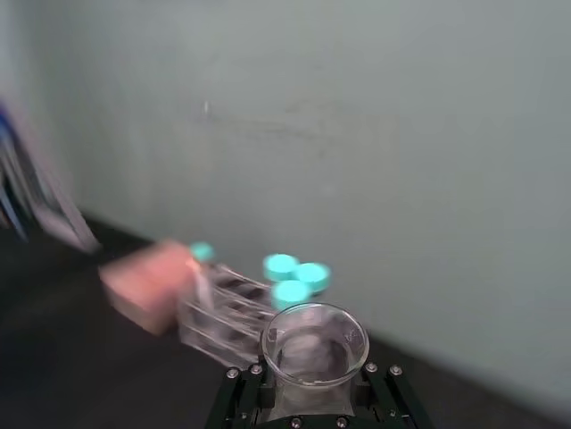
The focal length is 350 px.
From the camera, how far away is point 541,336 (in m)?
0.617

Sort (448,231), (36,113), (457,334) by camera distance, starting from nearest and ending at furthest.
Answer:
(448,231) < (457,334) < (36,113)

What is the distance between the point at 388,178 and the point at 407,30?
0.856ft

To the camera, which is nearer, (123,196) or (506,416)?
(506,416)

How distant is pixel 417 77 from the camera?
578mm

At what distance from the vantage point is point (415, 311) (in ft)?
2.452

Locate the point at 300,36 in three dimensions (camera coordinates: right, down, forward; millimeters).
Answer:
(27, -315, 615)

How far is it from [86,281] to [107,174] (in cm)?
62.1

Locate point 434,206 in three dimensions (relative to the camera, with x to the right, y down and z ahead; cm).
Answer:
(27.7, -1.5, 64.8)

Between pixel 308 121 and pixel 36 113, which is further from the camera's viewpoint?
pixel 36 113

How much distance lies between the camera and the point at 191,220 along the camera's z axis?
3.815ft

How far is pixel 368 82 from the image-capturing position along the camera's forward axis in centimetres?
61.9

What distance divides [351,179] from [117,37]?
2.084 feet

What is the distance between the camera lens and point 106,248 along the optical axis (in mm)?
820

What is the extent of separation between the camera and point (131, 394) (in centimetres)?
51.5

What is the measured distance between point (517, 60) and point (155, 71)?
72.0 centimetres

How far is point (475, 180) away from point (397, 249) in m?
0.205

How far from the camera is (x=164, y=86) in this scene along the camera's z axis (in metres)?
0.836

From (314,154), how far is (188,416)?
541mm

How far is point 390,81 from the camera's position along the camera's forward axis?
0.601m

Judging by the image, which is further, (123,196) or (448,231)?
(123,196)

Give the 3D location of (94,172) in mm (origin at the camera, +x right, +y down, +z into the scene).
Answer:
(-692, -156, 1267)

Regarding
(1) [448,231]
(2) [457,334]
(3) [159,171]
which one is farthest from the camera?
(3) [159,171]
